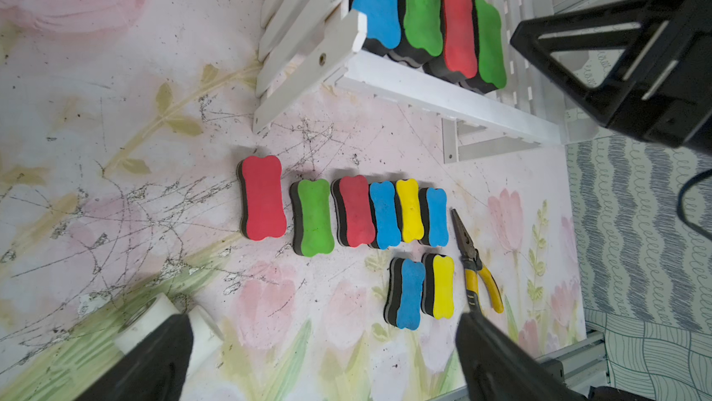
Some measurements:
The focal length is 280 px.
Operator: Along the direction of approach, how far does the red eraser seen at (264, 224) lie ahead of the tips? Use cm. A rough figure will do.
Robot: 14 cm.
Operator: Is the red eraser seen at (264, 224) on the gripper's right or left side?
Robot: Left.
